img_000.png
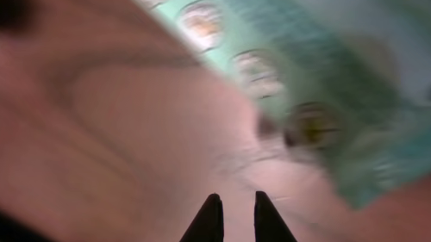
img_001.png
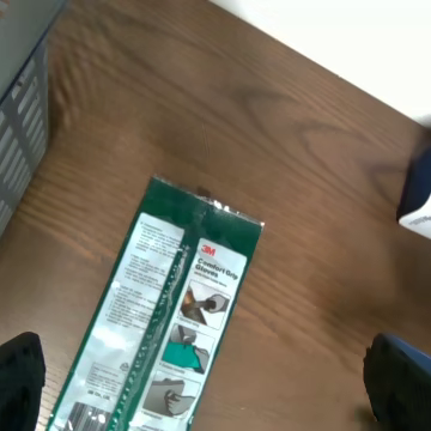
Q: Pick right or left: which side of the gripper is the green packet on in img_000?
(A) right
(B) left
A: A
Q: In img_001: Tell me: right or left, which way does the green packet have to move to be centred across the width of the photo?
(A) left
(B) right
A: B
